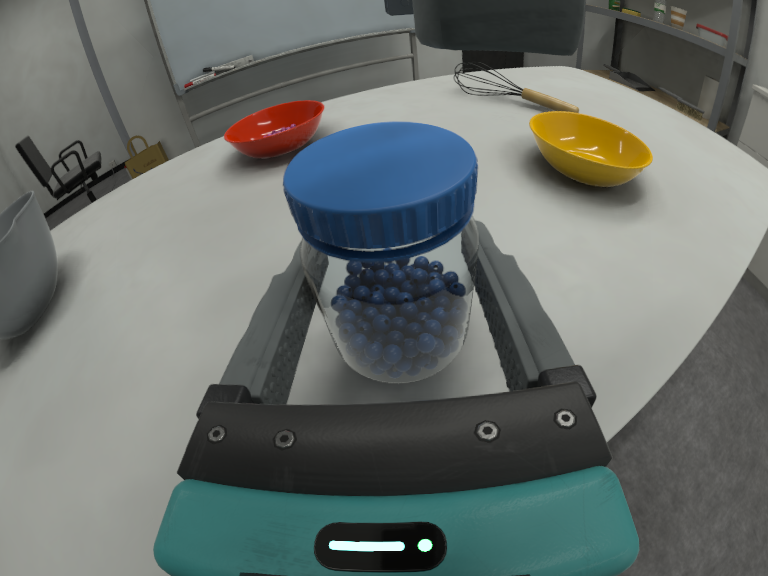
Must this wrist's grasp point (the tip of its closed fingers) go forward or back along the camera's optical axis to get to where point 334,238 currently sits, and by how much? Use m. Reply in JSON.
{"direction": "back", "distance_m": 0.074}

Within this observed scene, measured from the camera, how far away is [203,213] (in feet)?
1.061

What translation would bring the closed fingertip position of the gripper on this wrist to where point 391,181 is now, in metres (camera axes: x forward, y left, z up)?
(-0.075, 0.002, 0.007)

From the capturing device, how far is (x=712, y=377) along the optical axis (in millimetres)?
780

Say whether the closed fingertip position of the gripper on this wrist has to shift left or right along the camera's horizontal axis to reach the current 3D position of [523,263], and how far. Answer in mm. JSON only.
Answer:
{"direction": "right", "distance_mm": 93}

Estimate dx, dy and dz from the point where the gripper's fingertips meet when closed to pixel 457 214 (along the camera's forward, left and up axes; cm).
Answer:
(-7.2, -1.7, -0.1)

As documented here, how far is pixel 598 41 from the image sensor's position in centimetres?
157.7

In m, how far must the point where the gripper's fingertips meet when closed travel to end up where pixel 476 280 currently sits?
0.051

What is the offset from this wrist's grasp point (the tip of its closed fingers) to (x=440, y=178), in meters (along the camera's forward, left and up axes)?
(-0.077, -0.011, 0.008)

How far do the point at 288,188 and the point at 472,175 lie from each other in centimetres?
5.4

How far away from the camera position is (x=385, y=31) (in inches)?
49.46

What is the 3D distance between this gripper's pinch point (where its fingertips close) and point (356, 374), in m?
0.075

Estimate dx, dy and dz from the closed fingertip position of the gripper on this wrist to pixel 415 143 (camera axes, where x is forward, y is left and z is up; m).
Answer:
(-0.060, -0.006, 0.026)

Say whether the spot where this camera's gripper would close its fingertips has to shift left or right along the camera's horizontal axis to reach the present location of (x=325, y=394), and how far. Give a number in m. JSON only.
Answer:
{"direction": "left", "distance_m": 0.036}

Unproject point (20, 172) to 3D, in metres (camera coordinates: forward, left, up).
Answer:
(2.082, 4.041, 1.284)

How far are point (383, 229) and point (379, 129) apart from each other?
0.179ft

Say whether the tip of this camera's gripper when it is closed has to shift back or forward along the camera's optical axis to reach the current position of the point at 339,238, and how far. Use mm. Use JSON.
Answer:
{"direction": "back", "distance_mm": 74}

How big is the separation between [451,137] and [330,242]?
2.20 inches

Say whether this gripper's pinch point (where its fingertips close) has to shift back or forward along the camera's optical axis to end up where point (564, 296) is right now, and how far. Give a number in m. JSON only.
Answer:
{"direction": "forward", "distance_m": 0.035}

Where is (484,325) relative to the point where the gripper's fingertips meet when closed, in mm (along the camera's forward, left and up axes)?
(29, -55, -45)
